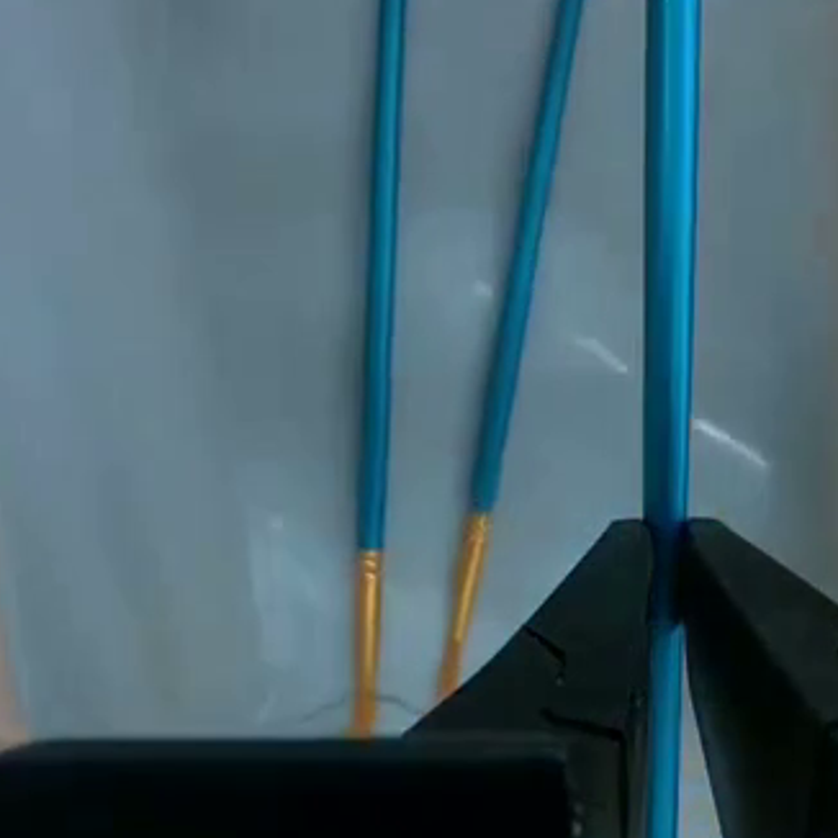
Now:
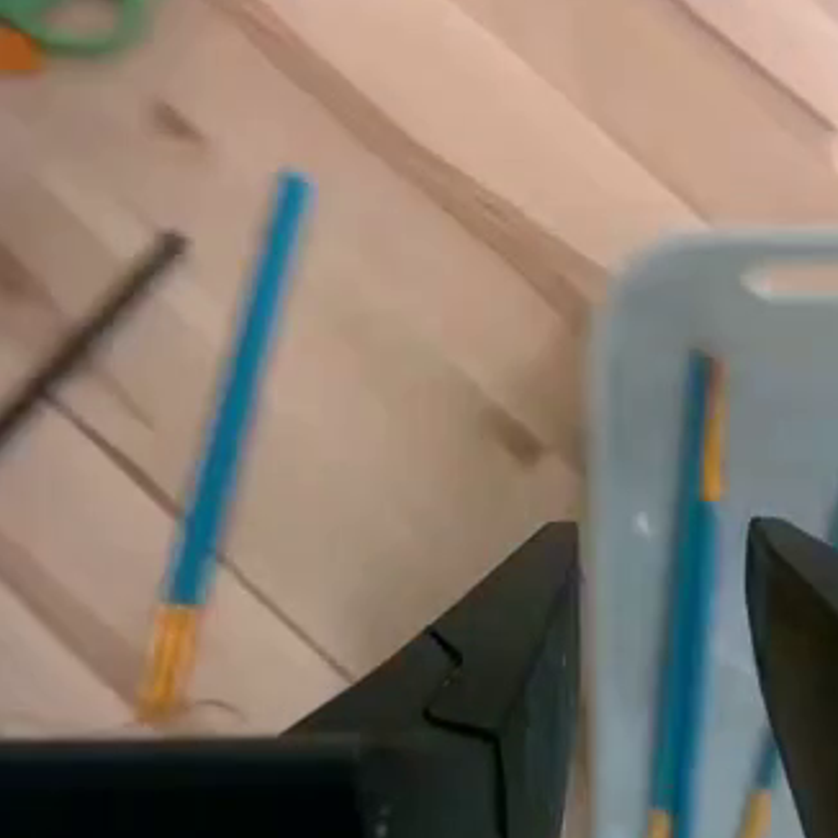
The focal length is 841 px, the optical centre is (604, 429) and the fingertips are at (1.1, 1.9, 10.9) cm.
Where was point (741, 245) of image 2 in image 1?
out of view
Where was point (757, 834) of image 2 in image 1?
[474, 570]
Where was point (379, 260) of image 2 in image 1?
out of view
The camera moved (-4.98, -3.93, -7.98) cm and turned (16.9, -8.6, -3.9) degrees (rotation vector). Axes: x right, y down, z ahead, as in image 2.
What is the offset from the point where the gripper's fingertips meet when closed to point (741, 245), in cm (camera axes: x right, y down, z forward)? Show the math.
Match in image 1: out of view, so can't triangulate
Estimated depth ≈ 18.6 cm
Right of the camera = (x - centre x) × depth / focal length = (741 - 604) × 18.6 / 841 = 3.0 cm
Down from the camera = (y - centre y) × depth / focal length = (245 - 429) × 18.6 / 841 = -4.1 cm
From the fingertips = (right, down, depth) - fingertips = (3.0, -4.1, 18.6) - (1.1, 1.9, 10.9) = (1.9, -6.0, 7.7) cm
Between the fingers? no
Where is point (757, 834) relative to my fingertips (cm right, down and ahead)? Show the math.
Match in image 1: (474, 570)
Lens distortion: small
With the camera's turn undone = (474, 570) rotated by (-16.9, 8.6, 3.9) degrees = (577, 837)
Shift in x = 577 - 757 = -180 px
Pixels from centre = 577 - 604 = -27 px
Depth = (focal length × move right - pixels from centre × move ahead) / shift = (841 × (-4.98) - (-27) × (-7.98)) / (-180) = (-4188.18 - 215.46) / (-180) = -4403.64 / (-180) = 24.5 cm
Right of the camera = (x - centre x) × depth / focal length = (757 - 604) × 24.5 / 841 = 4.5 cm
Down from the camera = (y - centre y) × depth / focal length = (834 - 429) × 24.5 / 841 = 11.8 cm
From the fingertips = (right, down, depth) - fingertips = (4.5, 11.8, 24.5) - (1.1, 1.9, 10.9) = (3.4, 9.9, 13.6) cm
Between the fingers? no
